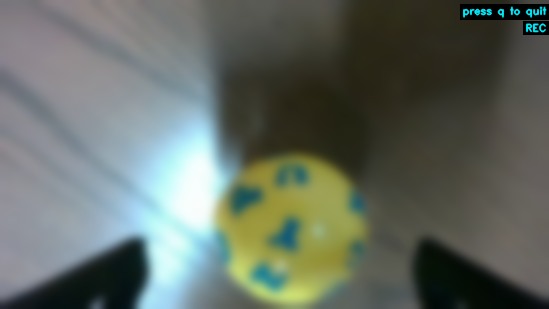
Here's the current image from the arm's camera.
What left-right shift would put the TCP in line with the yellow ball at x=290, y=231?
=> right by 6 mm
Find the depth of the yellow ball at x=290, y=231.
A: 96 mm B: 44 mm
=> A
